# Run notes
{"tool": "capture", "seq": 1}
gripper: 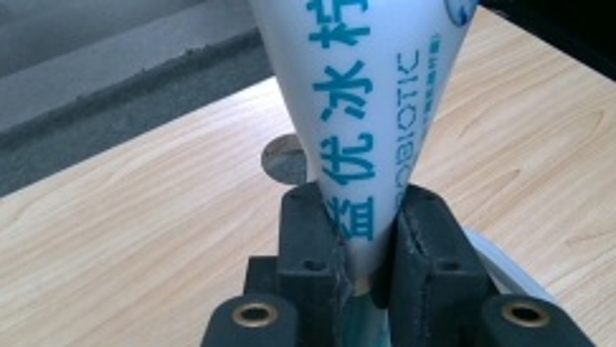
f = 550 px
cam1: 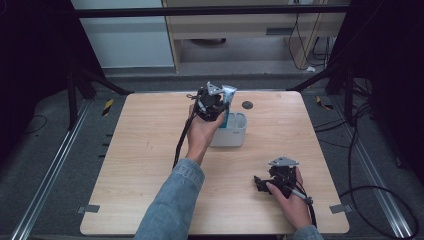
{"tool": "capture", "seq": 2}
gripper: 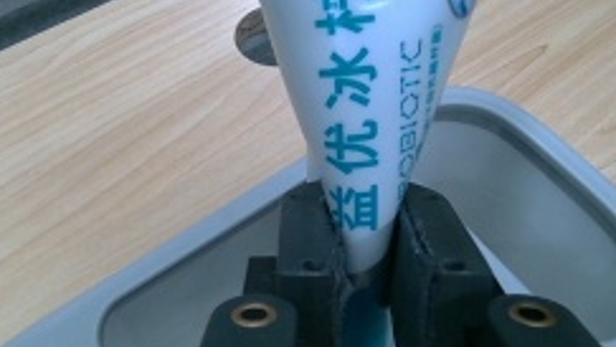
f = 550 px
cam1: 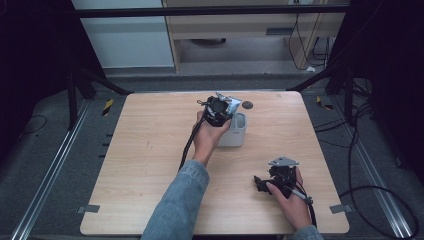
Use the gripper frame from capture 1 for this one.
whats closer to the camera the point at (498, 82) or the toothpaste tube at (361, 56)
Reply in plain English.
The toothpaste tube at (361, 56) is closest.
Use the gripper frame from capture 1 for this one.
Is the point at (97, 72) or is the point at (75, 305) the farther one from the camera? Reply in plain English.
The point at (97, 72), I'd say.
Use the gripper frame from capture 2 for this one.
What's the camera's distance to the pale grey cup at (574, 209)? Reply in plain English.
Looks like 13.1 centimeters.
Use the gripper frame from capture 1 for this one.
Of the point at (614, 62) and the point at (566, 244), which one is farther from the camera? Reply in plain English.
The point at (614, 62) is the farther one.
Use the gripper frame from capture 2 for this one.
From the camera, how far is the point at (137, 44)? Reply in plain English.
It's roughly 31.2 centimeters from the lens.
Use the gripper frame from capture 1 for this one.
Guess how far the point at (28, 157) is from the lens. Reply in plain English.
It's 123.8 centimeters away.
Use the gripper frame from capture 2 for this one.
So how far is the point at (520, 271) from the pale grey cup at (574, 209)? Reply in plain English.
Just about 3.1 centimeters.
